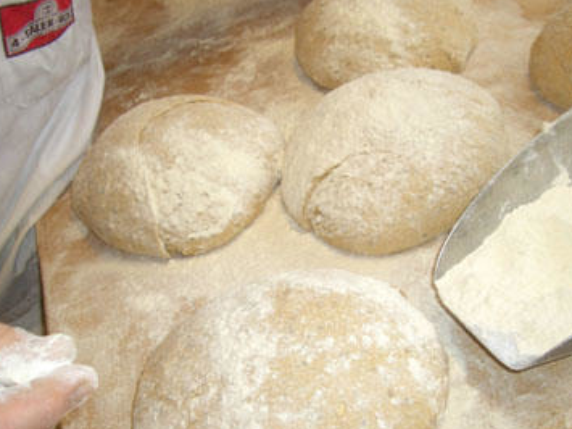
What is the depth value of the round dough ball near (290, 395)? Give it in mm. 581
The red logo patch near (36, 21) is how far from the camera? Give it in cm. 74.8
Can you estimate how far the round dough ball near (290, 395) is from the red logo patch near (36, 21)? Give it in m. 0.405
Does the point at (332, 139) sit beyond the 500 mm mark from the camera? yes
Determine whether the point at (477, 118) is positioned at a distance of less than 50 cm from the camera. no
